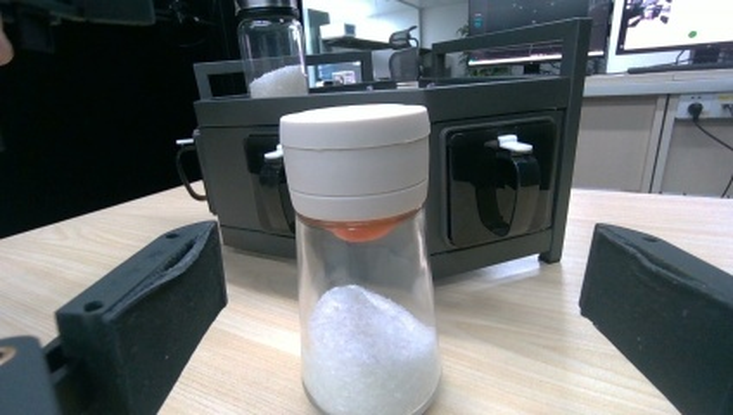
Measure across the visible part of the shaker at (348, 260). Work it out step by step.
Actual span ≈ 5.3 cm
Opposite edges: (298, 263), (427, 257)
Span in the image = sqrt((427 - 298)^2 + (263 - 257)^2) = 129 px
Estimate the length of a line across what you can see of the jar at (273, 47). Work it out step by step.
Actual span ≈ 5.5 cm
Opposite edges: (241, 51), (301, 45)
Span in the image = sqrt((301 - 241)^2 + (51 - 45)^2) = 60 px
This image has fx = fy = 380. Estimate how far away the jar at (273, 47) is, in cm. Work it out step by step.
Depth = focal length * actual span / span in the image = 380 * 5.5 / 60 = 34.8 cm
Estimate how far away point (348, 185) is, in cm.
12.7
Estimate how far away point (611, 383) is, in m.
0.187
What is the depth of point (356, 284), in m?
0.143
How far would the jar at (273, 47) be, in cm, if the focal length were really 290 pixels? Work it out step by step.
Depth = focal length * actual span / span in the image = 290 * 5.5 / 60 = 26.6 cm
